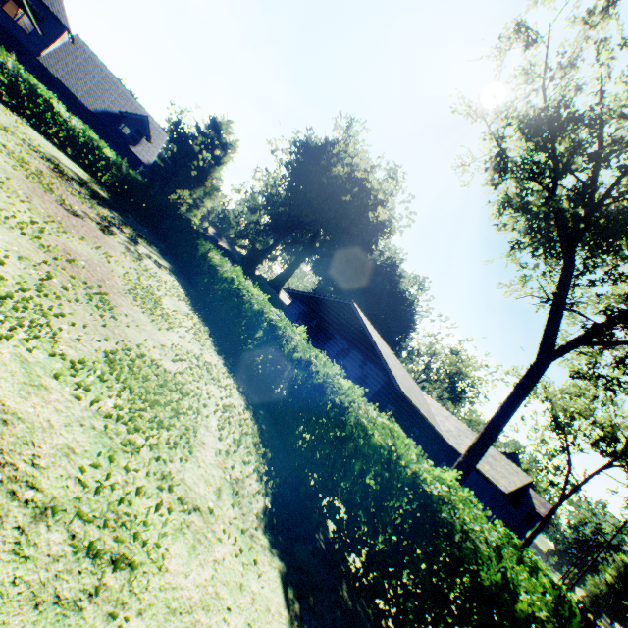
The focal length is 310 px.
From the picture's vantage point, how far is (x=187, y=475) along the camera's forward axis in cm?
485

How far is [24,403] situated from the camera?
344cm

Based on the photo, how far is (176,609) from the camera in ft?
11.9

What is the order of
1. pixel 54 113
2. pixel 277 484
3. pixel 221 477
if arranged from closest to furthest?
pixel 221 477
pixel 277 484
pixel 54 113

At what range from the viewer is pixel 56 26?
25.5 metres

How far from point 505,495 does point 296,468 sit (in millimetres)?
22873

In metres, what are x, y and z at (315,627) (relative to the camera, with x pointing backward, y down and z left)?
(-5.20, 5.19, -0.02)

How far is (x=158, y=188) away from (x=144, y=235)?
5655cm

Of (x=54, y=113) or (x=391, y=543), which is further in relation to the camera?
(x=54, y=113)

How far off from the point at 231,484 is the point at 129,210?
23.0 m

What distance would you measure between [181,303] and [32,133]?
15.9 meters

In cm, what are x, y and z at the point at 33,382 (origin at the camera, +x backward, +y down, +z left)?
(-375, 81, 335)

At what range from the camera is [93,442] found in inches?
151

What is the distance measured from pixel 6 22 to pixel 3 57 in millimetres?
10084

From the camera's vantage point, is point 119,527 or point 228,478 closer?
point 119,527

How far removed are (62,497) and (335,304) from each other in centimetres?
1880

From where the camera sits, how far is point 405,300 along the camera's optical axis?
5762 centimetres

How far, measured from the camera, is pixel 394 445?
736cm

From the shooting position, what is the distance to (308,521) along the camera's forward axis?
310 inches

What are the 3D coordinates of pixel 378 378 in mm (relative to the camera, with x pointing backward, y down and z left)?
(-16828, 3445, -3445)

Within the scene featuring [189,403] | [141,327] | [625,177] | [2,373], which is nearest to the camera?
[2,373]

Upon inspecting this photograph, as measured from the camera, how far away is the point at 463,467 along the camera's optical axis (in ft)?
40.5

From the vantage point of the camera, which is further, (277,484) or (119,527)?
(277,484)
